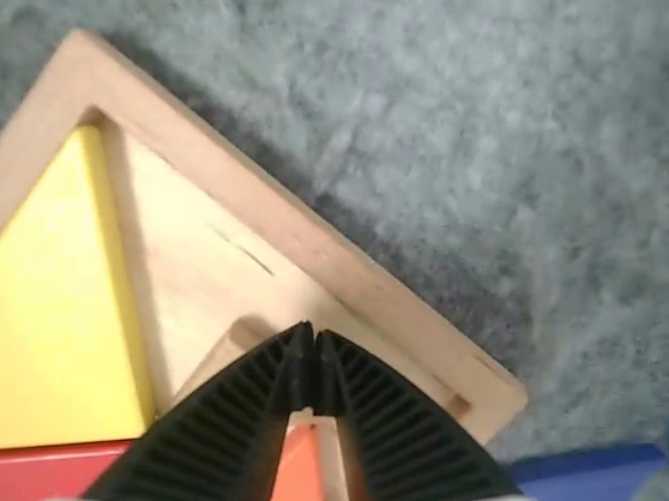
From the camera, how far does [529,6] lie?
108 millimetres

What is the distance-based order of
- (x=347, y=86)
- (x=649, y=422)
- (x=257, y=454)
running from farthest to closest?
(x=649, y=422)
(x=347, y=86)
(x=257, y=454)

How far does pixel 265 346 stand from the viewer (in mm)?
112

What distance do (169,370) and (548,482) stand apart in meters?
0.10

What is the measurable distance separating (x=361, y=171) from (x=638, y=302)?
0.238ft

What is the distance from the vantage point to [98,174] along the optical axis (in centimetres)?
11.4

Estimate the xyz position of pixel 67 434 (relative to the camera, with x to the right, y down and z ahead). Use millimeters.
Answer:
(-61, 42, 126)

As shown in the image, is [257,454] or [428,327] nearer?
[257,454]

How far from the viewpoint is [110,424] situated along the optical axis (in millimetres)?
125

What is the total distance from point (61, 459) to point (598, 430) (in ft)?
0.43

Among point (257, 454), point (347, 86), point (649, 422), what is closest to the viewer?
point (257, 454)

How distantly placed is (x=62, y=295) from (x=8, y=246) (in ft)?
0.05

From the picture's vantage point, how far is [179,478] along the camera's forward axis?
0.273ft

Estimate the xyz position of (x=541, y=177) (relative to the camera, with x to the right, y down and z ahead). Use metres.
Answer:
(0.045, -0.016, 0.118)

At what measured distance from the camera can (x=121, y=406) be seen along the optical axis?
0.408ft

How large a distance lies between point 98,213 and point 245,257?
0.03 meters

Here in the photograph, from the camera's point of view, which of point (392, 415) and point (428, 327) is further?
point (428, 327)

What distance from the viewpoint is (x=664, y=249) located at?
12.2 cm

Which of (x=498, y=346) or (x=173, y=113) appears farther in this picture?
(x=498, y=346)

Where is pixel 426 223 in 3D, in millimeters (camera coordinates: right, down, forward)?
(21, -6, 121)

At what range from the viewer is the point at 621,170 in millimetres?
117

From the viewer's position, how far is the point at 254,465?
0.09 meters

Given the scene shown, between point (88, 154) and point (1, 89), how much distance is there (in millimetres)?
23
